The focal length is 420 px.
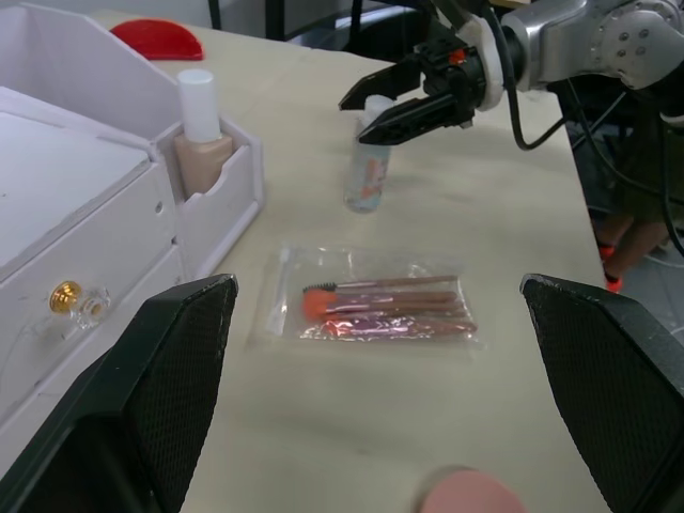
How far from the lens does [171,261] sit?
233mm

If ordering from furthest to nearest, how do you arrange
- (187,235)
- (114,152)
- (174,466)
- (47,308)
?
(187,235), (114,152), (47,308), (174,466)

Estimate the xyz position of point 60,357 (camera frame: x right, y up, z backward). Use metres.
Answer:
(-0.115, -0.042, -0.168)

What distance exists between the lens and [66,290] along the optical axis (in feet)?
0.542

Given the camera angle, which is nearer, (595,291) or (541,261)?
(595,291)

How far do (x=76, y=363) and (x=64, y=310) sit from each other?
27 mm

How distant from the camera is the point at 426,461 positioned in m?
0.230

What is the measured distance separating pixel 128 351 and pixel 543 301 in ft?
0.270

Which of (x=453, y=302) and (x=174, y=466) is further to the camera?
(x=453, y=302)

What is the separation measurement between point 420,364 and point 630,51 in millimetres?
273

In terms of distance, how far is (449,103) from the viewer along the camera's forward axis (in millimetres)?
309

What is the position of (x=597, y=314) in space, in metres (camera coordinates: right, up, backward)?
(0.044, -0.011, -0.072)

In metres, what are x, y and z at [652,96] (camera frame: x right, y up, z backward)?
(0.242, 0.123, -0.324)

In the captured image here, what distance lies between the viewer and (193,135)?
0.291 metres

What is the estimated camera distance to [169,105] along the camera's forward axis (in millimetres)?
313

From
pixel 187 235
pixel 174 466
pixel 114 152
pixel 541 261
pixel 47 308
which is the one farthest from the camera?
pixel 541 261

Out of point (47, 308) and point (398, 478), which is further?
point (398, 478)

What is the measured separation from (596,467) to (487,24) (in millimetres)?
316

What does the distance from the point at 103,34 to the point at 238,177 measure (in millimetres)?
146

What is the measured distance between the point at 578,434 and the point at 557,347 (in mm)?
17

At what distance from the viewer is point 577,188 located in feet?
1.506

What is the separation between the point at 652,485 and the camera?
6.1cm

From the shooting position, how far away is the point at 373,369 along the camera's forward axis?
271mm
